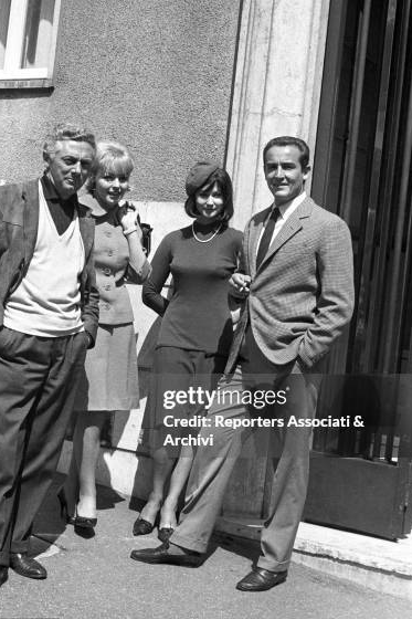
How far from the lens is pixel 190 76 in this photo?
531 cm

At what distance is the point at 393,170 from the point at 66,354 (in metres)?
2.13

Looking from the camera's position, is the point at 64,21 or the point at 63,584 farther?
the point at 64,21

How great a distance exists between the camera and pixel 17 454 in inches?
143

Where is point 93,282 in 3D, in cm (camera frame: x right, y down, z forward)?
(-52, -12, 398)

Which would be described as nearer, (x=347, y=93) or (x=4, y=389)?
(x=4, y=389)

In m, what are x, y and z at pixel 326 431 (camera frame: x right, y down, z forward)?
(0.66, 0.67, 4.76)

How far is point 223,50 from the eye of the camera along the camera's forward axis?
515cm

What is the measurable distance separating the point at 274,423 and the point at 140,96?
8.40ft

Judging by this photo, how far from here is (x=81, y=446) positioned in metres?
4.52

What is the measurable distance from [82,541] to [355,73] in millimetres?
2852

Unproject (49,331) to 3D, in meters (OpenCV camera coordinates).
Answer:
(-0.66, 0.09, 3.65)

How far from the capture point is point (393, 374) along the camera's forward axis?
187 inches

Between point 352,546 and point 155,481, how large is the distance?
1071mm

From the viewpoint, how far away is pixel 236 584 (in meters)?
3.82

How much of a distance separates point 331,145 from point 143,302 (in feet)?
4.56

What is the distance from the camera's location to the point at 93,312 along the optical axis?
155 inches

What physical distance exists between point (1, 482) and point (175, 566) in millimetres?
939

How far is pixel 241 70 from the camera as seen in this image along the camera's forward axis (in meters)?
5.00

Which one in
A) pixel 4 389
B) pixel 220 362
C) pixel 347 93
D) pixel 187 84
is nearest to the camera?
pixel 4 389

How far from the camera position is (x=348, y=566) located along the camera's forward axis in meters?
4.13

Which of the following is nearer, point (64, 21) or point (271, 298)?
point (271, 298)

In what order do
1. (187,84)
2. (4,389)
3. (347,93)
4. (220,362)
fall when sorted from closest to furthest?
(4,389) < (220,362) < (187,84) < (347,93)
